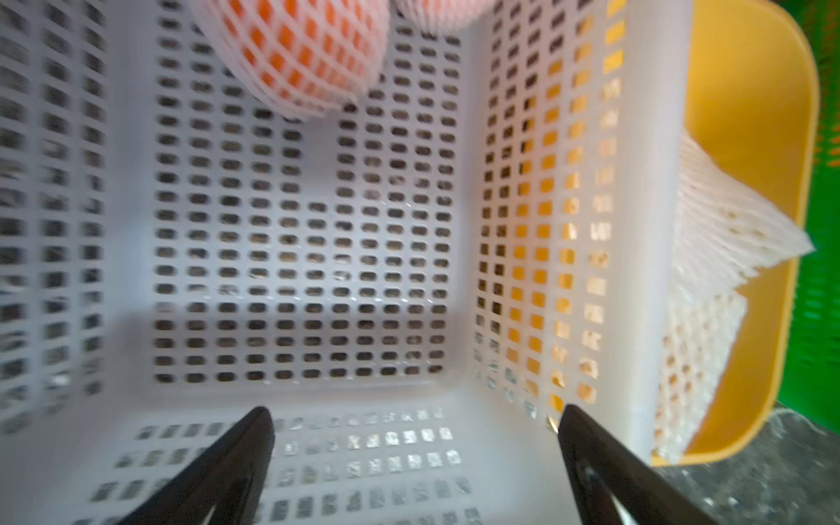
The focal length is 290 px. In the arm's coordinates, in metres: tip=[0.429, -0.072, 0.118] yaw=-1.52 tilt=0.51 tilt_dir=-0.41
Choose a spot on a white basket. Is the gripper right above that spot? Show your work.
White basket: pixel (339, 270)
Spot straight below the gripper: (376, 335)
Error right in the image ≈ -0.023 m
Error up in the image ≈ 0.040 m
Image right, in the arm's axes = (cos(yaw), sin(yaw)) = (cos(-1.52), sin(-1.52)) = (0.051, -0.999)
Image up, in the arm's axes = (-sin(yaw), cos(yaw)) = (0.999, 0.051)
Move = error right * image right + error up * image up = -0.023 * (0.051, -0.999) + 0.040 * (0.999, 0.051) = (0.039, 0.025) m
Target = tip + move = (0.429, -0.072) + (0.039, 0.025) = (0.468, -0.047) m
Distance to move = sqrt(0.039^2 + 0.025^2) = 0.046 m
Lined up (within 0.02 m)? 0.046 >= 0.02, so no
